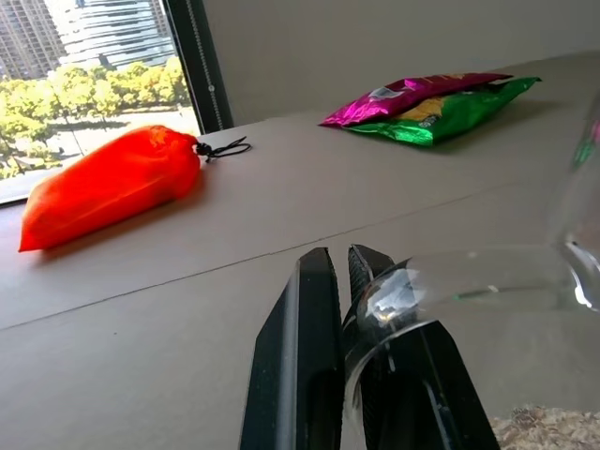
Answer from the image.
How far is pixel (x=113, y=95) from me, looking through this camera?
Answer:
about 1058 millimetres
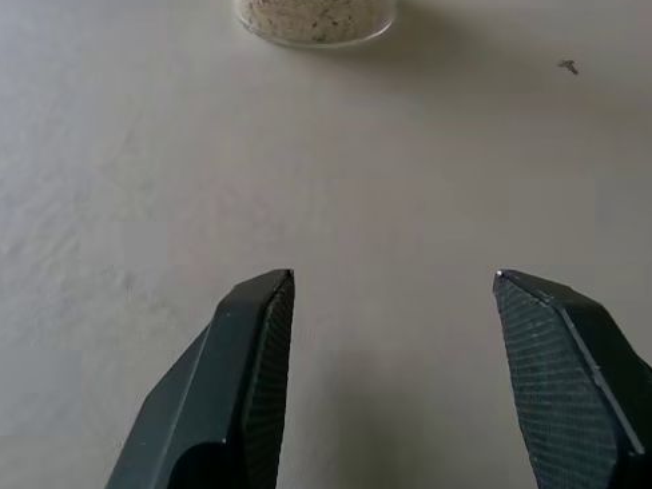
How far is pixel (x=30, y=354) from me, looking through this camera?
Answer:
about 113 millimetres
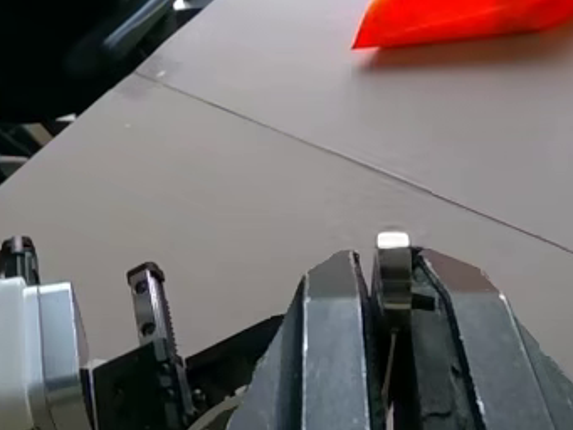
How far is pixel (x=304, y=286) from me, looking through this camera?
Answer:
about 82 millimetres
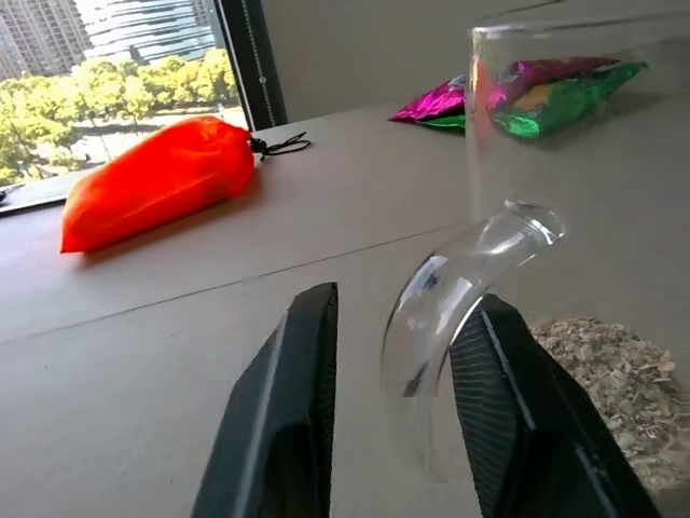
How far is pixel (x=254, y=193) from me, looking through this camera?
Answer:
about 373 millimetres
